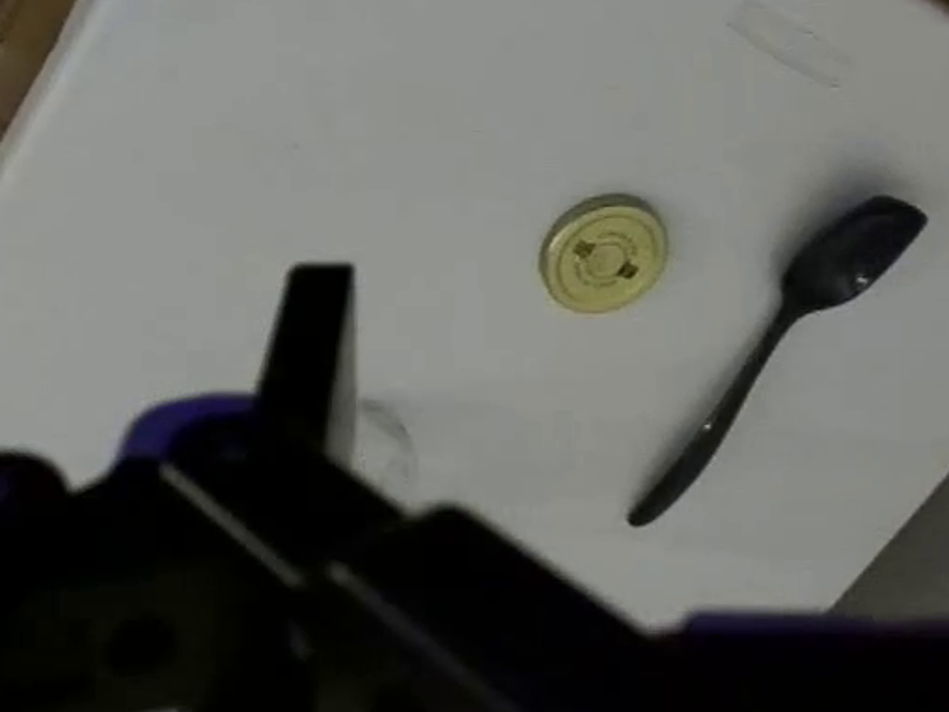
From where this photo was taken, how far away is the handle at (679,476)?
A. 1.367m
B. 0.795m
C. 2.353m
B
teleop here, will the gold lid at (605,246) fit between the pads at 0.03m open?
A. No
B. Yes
A
